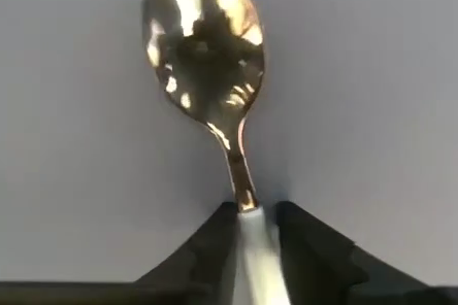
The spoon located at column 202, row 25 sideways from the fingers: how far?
Left by 1.5 cm
